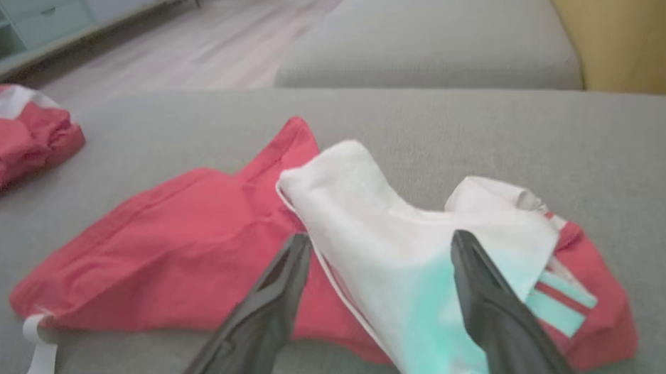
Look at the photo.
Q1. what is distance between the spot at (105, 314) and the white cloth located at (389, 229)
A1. 19.2 cm

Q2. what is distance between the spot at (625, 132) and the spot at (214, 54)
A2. 204.0 cm

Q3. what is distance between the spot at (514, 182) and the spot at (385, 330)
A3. 18.5 cm

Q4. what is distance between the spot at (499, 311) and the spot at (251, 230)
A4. 17.4 cm

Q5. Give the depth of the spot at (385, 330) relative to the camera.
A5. 13.1 cm

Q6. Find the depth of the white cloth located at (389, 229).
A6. 15.9 cm

